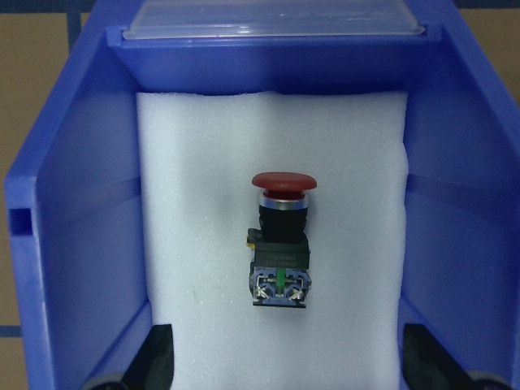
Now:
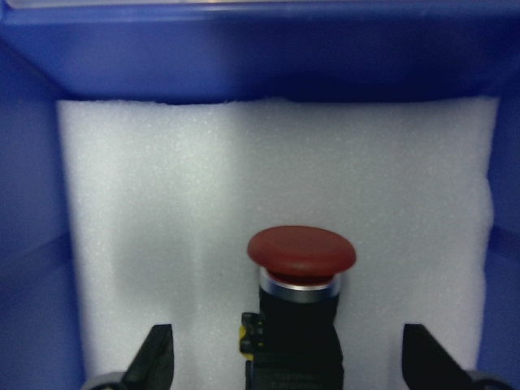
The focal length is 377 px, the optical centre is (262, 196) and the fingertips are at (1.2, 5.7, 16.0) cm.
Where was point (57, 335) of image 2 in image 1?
[130, 242]
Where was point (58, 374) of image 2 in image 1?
[129, 268]
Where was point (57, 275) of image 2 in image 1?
[132, 202]
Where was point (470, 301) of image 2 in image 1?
[395, 224]
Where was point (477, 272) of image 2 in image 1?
[399, 205]
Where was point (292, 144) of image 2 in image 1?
[280, 120]
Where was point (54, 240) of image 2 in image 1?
[131, 180]
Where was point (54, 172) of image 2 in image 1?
[133, 136]
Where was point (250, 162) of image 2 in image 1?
[254, 132]
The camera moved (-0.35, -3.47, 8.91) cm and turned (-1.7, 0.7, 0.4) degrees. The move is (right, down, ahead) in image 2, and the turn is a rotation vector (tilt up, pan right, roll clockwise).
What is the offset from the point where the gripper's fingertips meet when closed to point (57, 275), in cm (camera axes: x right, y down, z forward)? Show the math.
In image 1: (132, 202)
Lens distortion: small
Without the rotation = (132, 202) rotated by (1.7, -0.7, -0.4) degrees = (127, 192)
Parallax in y = 192 − 275 = -83 px
Pixels from centre = 192 − 196 = -4 px
Depth = (focal length × move down − pixels from centre × move ahead) ÷ parallax = (377 × (-3.47) − (-4) × 8.91) ÷ (-83) = (-1308.19 − (-35.64)) ÷ (-83) = -1272.55 ÷ (-83) = 15.3 cm
Right of the camera = (x − centre x) × depth ÷ focal length = (57 − 262) × 15.3 ÷ 377 = -8.3 cm
Down from the camera = (y − centre y) × depth ÷ focal length = (275 − 196) × 15.3 ÷ 377 = 3.2 cm
Offset = (right, down, depth) − fingertips = (-8.3, 3.2, 15.3) − (1.2, 5.7, 16.0) = (-9.5, -2.5, -0.7) cm
Between the fingers? no
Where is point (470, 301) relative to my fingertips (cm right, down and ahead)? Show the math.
In image 1: (395, 224)
Lens distortion: small
Without the rotation = (395, 224) rotated by (1.7, -0.7, -0.4) degrees = (390, 212)
Parallax in y = 212 − 301 = -89 px
Pixels from centre = 212 − 196 = 16 px
Depth = (focal length × move down − pixels from centre × move ahead) ÷ parallax = (377 × (-3.47) − 16 × 8.91) ÷ (-89) = (-1308.19 − 142.56) ÷ (-89) = -1450.75 ÷ (-89) = 16.3 cm
Right of the camera = (x − centre x) × depth ÷ focal length = (470 − 262) × 16.3 ÷ 377 = 9.0 cm
Down from the camera = (y − centre y) × depth ÷ focal length = (301 − 196) × 16.3 ÷ 377 = 4.5 cm
Offset = (right, down, depth) − fingertips = (9.0, 4.5, 16.3) − (1.2, 5.7, 16.0) = (7.8, -1.2, 0.3) cm
Between the fingers? no
